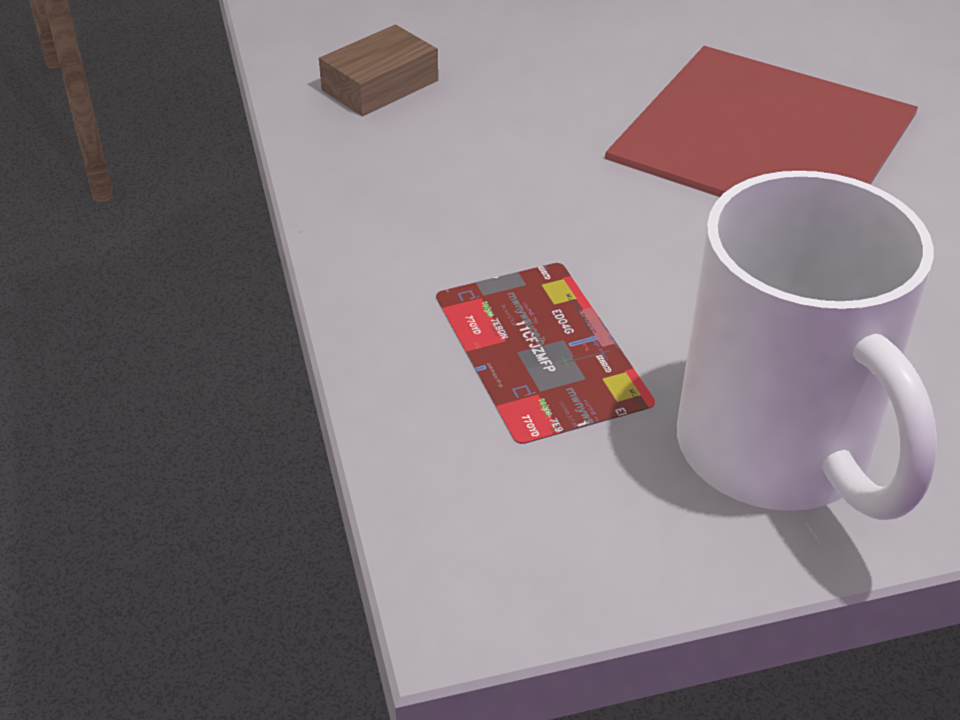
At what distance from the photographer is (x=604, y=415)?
456 millimetres

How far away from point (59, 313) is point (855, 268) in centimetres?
136.1

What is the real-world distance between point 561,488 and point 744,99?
0.25 meters

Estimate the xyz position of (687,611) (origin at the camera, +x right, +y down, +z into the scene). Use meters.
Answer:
(0.063, 0.077, 0.397)

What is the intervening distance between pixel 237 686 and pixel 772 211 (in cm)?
94.7

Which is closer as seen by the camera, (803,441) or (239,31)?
(803,441)

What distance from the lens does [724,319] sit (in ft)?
1.28

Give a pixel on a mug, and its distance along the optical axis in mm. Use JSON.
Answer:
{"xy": [806, 360], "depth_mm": 380}

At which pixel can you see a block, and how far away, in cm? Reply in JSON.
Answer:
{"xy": [378, 69], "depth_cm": 59.3}

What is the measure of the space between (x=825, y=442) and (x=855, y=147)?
8.40 inches

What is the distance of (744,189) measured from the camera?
0.41 meters

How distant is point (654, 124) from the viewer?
1.918 ft

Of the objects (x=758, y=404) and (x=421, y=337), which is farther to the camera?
(x=421, y=337)

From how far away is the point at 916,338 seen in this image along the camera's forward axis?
1.598ft

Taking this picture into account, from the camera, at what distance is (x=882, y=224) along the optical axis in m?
0.41

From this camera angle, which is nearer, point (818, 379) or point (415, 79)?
point (818, 379)

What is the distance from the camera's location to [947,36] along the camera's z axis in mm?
650

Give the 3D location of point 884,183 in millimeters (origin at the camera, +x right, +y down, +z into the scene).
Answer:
(174, -76, 559)

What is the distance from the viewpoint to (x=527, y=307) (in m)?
0.50
